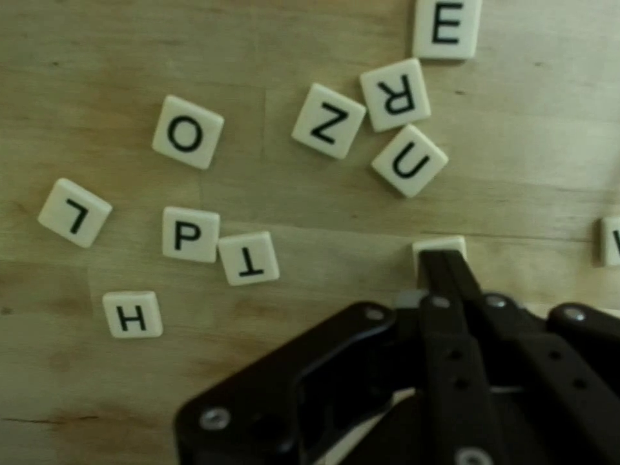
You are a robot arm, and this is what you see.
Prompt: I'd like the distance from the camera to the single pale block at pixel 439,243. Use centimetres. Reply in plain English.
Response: The z-distance from the camera to the single pale block at pixel 439,243 is 16.8 cm.

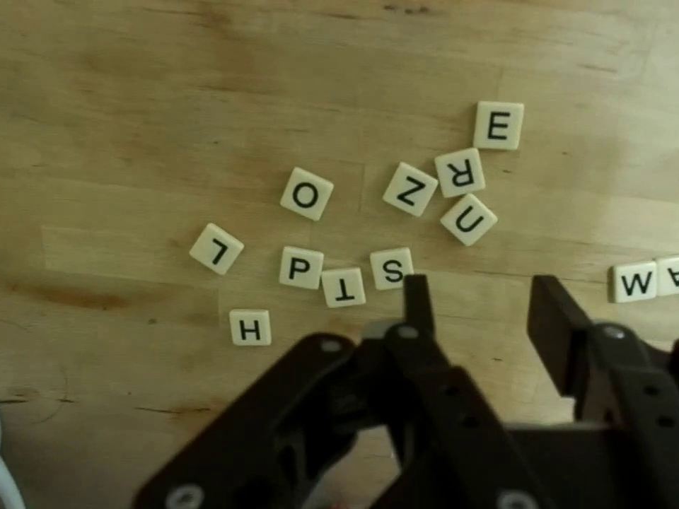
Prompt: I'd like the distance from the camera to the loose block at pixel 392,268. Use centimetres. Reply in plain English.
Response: The z-distance from the camera to the loose block at pixel 392,268 is 24.0 cm.

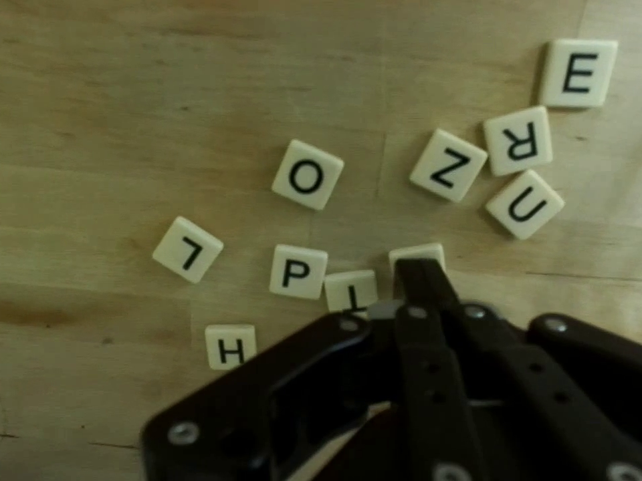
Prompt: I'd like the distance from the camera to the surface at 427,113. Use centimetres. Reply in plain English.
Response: The z-distance from the camera to the surface at 427,113 is 15.3 cm.

